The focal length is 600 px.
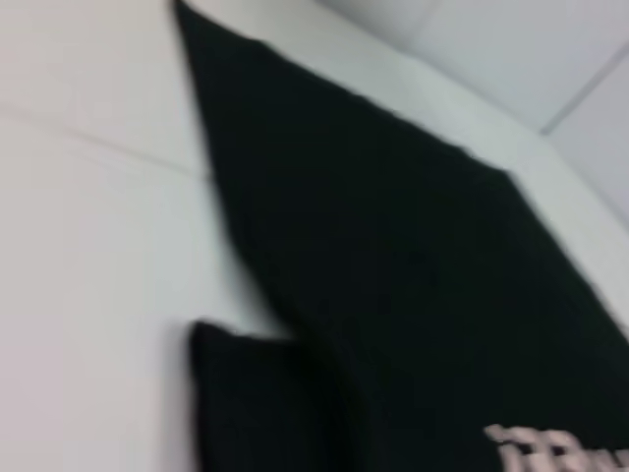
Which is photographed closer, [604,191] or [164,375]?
[164,375]

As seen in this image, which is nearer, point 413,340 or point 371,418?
point 371,418

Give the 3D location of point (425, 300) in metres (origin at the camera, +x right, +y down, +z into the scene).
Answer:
(0.090, 0.047, 0.460)

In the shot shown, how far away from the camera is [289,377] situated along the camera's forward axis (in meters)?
0.316

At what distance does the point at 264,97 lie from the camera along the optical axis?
0.550 metres

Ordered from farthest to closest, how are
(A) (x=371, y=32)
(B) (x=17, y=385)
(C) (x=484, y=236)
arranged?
(A) (x=371, y=32), (C) (x=484, y=236), (B) (x=17, y=385)

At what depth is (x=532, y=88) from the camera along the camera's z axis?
3.690ft

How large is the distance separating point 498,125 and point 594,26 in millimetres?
248

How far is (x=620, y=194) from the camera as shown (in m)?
1.089

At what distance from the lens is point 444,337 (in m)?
0.438

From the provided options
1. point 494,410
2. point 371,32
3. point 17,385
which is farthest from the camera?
point 371,32

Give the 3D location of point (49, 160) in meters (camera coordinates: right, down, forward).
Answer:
(-0.140, -0.042, 0.326)

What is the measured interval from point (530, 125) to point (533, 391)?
835mm

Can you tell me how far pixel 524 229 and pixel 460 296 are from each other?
27.3cm

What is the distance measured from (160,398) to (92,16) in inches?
13.25

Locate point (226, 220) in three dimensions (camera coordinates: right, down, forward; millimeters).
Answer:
(-52, -12, 382)

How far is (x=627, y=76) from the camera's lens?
1.101 meters

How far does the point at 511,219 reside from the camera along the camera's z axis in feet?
2.389

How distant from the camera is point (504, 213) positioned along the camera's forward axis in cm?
73.1

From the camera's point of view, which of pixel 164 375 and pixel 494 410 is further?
pixel 494 410

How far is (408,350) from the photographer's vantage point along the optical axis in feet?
1.300

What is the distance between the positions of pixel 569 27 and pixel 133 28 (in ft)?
2.773

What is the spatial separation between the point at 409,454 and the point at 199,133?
10.33 inches
